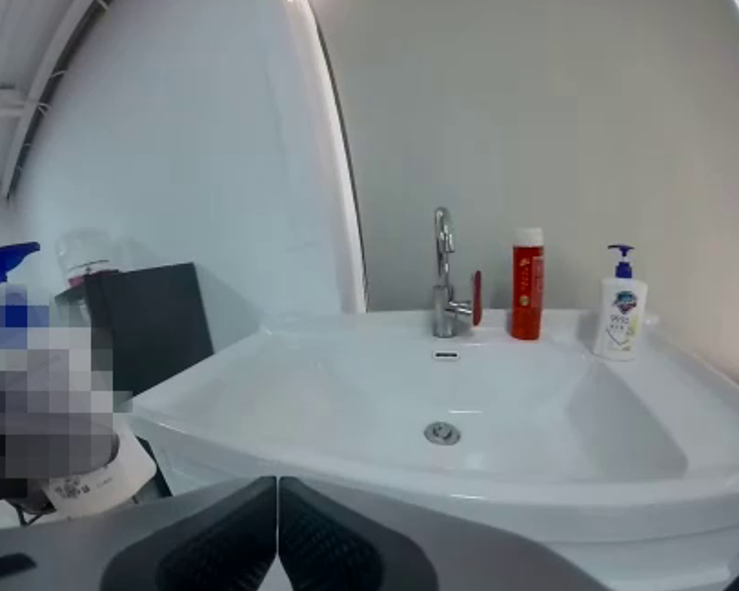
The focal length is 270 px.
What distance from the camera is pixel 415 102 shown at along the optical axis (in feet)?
2.33

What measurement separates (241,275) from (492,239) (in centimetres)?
71.6

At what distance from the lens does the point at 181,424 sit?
29.0cm

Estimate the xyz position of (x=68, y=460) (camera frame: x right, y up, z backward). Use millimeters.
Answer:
(-134, -75, -62)

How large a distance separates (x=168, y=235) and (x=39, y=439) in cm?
102.9

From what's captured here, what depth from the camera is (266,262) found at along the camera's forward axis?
75.6 centimetres

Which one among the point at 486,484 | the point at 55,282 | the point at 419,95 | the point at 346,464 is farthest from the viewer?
the point at 55,282

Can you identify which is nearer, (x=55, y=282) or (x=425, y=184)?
(x=425, y=184)

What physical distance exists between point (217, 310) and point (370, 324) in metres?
0.54

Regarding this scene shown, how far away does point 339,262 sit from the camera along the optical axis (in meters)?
0.73

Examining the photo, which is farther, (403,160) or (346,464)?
(403,160)

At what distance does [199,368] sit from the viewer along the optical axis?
50.0cm

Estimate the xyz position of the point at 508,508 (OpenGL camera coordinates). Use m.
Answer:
(0.128, -0.167, -0.191)

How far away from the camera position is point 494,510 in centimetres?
19.4

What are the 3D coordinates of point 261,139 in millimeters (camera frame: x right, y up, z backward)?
(-273, 445, -684)

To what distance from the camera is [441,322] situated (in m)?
0.60

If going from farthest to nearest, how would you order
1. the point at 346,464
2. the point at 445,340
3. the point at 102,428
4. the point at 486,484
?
the point at 445,340 → the point at 346,464 → the point at 486,484 → the point at 102,428

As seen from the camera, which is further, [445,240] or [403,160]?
[403,160]

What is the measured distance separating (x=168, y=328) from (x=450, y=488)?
2.837 feet

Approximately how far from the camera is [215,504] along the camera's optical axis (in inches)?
2.53

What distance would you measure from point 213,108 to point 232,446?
0.94 m

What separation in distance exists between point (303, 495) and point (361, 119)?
88.4cm

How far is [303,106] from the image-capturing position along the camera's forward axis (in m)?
0.64
